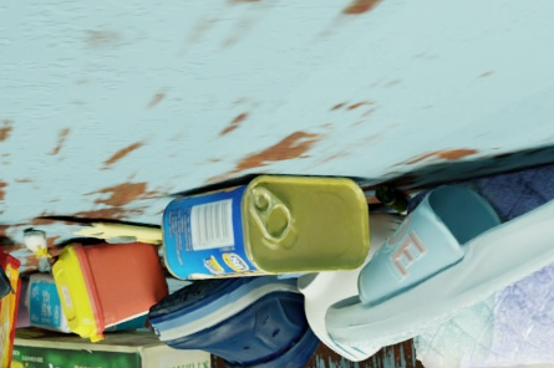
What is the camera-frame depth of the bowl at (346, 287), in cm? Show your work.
Opposite edges: (377, 212), (352, 361)
Physical span across the line of sight: about 11.6 cm
Apparent span = sqrt((377 - 352)^2 + (361 - 212)^2) = 151 px
Focal length: about 1140 px
Distance from the camera = focal length * physical span / apparent span = 1140 * 11.6 / 151 = 87.6 cm
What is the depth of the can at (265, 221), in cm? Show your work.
Opposite edges: (162, 233), (369, 220)
Physical span across the line of sight: about 12.6 cm
Apparent span = sqrt((369 - 162)^2 + (233 - 220)^2) = 207 px
Distance from the camera = focal length * physical span / apparent span = 1140 * 12.6 / 207 = 69.4 cm
